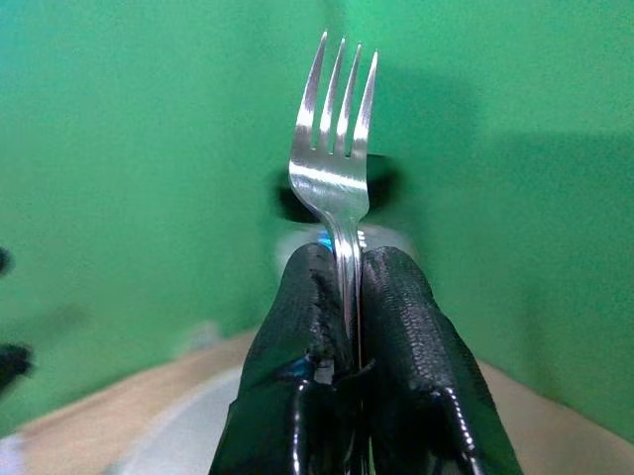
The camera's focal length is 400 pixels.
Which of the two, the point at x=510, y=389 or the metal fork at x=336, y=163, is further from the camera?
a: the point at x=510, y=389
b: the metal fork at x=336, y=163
a
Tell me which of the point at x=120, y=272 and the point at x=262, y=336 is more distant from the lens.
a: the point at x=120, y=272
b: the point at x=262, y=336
a
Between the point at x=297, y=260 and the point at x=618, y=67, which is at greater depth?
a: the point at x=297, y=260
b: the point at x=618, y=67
b
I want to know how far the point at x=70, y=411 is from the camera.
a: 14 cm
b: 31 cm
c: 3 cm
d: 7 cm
b
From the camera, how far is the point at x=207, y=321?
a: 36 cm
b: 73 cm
a
